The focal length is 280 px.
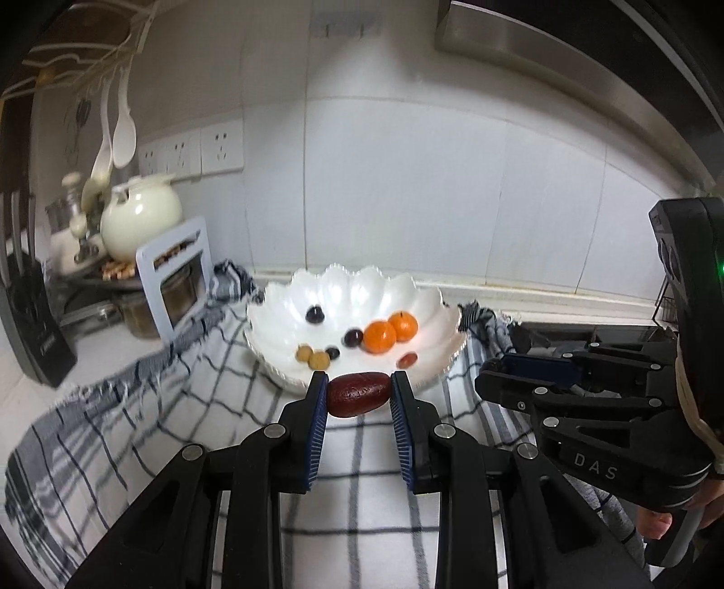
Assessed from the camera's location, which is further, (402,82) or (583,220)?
(583,220)

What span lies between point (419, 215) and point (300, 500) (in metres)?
0.435

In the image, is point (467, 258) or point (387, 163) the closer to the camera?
point (387, 163)

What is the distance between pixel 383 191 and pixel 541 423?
0.412 metres

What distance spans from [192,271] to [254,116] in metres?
0.291

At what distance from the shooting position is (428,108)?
0.346 metres

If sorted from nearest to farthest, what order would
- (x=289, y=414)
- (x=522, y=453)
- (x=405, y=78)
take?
(x=522, y=453), (x=289, y=414), (x=405, y=78)

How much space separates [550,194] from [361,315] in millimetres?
422

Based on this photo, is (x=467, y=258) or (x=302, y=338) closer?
(x=302, y=338)

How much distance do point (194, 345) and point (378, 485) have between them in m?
0.319

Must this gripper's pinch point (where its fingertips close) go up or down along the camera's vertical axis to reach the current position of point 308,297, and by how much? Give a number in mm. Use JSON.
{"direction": "up", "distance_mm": 51}

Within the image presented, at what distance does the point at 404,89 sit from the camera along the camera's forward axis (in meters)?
0.331

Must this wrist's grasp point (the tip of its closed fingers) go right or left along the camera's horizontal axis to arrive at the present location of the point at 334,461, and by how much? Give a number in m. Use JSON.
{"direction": "left", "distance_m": 0.024}

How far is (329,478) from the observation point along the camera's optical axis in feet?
0.744

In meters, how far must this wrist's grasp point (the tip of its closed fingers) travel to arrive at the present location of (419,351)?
0.263

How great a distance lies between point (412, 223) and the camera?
0.450 m

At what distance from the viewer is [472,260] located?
479mm

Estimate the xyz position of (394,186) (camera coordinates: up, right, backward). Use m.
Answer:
(0.197, 0.058, -0.419)

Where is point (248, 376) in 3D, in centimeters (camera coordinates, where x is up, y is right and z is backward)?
(-8.9, -14.3, -33.5)

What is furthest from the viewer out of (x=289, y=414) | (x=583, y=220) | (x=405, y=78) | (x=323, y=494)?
(x=583, y=220)

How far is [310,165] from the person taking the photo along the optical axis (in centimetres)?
40.4

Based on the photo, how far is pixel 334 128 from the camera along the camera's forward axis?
372mm

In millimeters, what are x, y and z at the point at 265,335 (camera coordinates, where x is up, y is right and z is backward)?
(-36, -120, -345)

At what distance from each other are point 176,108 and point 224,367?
476 millimetres

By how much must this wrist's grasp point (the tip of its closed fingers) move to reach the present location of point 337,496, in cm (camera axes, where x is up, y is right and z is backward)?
(-13.7, -1.9, -8.0)

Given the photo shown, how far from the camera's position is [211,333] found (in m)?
0.377

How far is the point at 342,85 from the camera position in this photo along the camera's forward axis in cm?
33.3
